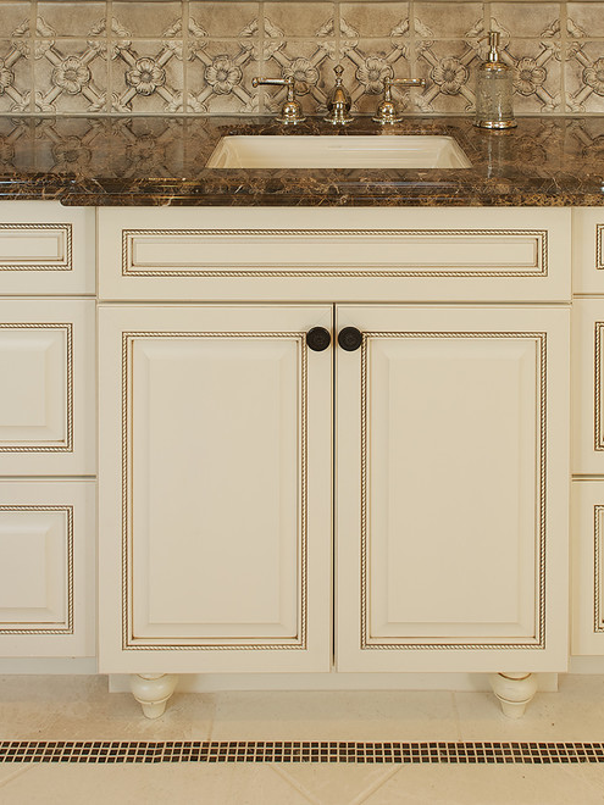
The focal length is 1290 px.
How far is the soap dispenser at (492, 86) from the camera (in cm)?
229.3
